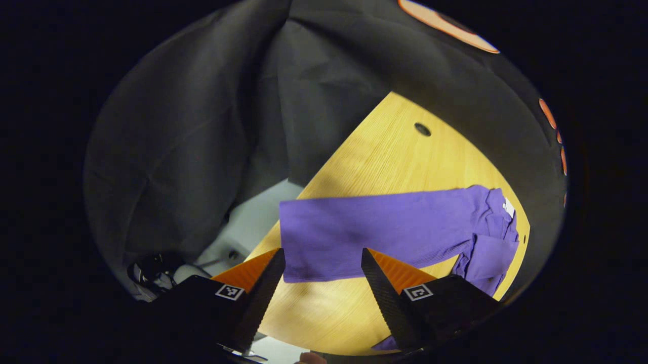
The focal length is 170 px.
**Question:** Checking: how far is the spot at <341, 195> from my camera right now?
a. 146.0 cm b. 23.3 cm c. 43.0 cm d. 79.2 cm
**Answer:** b.

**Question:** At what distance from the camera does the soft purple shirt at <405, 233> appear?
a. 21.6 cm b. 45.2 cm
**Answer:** a.

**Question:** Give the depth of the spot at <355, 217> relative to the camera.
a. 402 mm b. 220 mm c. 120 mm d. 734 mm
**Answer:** b.

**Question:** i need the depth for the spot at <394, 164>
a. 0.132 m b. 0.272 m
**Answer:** b.

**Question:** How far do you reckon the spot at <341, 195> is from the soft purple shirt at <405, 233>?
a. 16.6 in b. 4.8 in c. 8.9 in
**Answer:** b.

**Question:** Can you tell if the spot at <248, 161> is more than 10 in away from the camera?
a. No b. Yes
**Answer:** b.

